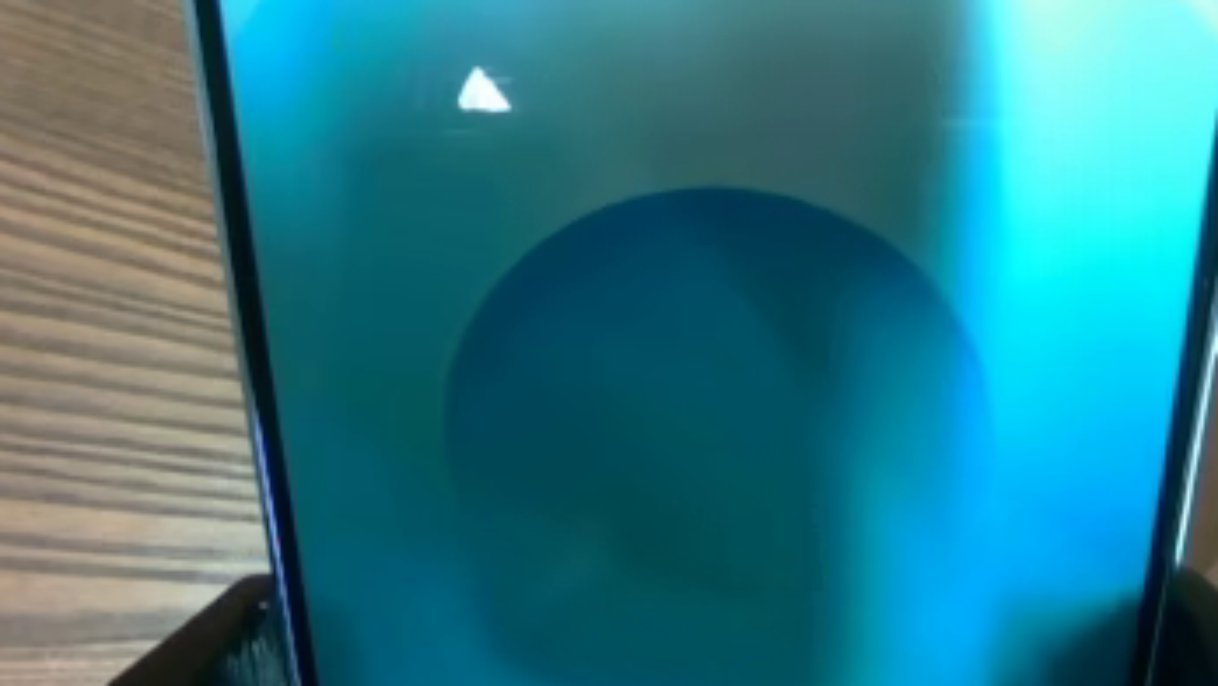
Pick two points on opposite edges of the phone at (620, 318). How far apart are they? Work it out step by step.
Actual span ≈ 6.7 cm
Edges: (236, 318), (1212, 318)
Apparent span = 1212 − 236 = 976 px
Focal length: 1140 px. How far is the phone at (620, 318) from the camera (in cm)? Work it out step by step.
Depth = focal length × actual span / apparent span = 1140 × 6.7 / 976 = 7.8 cm
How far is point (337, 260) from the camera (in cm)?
7.6
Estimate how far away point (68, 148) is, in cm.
26.5
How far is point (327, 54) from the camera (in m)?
0.071
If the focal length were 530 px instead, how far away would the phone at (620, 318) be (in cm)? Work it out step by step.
Depth = focal length × actual span / apparent span = 530 × 6.7 / 976 = 3.6 cm
